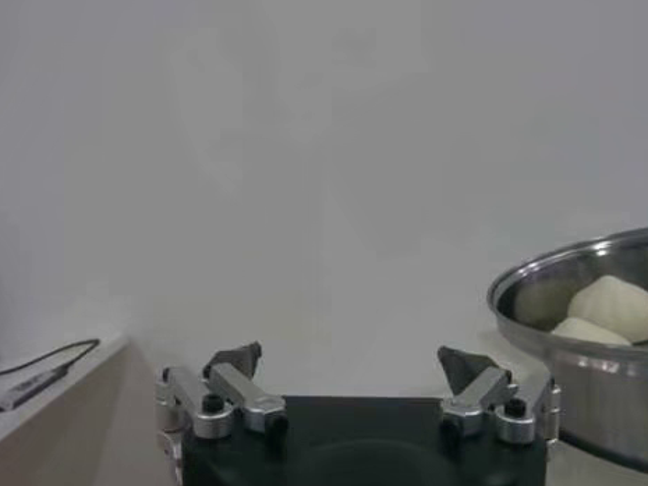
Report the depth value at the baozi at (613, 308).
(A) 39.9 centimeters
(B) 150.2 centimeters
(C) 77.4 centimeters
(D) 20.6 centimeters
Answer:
(A)
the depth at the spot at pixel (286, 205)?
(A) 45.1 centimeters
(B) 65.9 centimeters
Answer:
(B)
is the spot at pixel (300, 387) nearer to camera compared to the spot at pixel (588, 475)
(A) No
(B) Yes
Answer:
(A)
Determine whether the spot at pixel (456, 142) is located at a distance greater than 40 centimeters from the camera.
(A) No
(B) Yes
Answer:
(B)
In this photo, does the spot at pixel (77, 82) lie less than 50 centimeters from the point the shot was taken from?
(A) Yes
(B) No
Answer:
(B)
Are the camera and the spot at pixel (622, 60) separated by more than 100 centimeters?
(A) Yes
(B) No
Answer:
(B)
